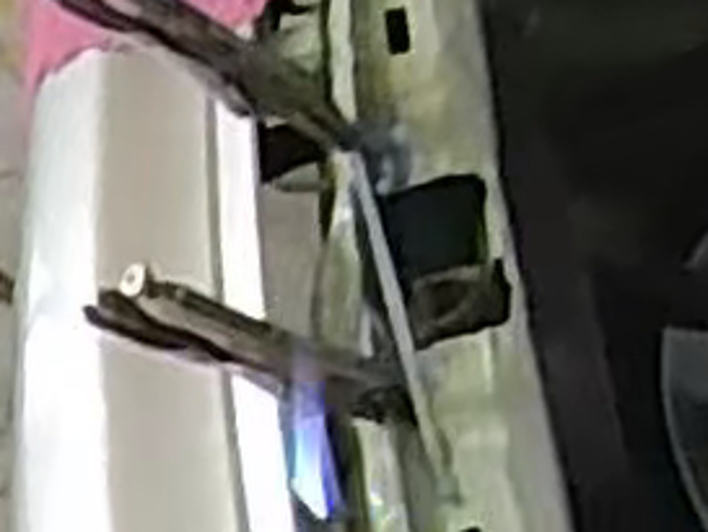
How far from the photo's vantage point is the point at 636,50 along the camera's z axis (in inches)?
47.63

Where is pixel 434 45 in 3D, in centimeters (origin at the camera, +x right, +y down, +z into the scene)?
(3.6, -10.1, 85.5)

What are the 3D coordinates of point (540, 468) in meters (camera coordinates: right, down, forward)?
(0.068, 0.075, 0.703)

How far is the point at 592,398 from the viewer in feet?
2.750

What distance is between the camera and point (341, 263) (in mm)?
802

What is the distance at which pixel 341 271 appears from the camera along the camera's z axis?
0.800 meters

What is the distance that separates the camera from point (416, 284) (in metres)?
0.783

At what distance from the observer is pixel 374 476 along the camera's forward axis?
71.3 cm

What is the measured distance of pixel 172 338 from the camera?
2.145 ft

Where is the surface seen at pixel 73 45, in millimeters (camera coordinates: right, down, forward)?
(-138, -109, 902)

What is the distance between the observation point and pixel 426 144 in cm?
80.3

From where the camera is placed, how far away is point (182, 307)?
64.5 cm
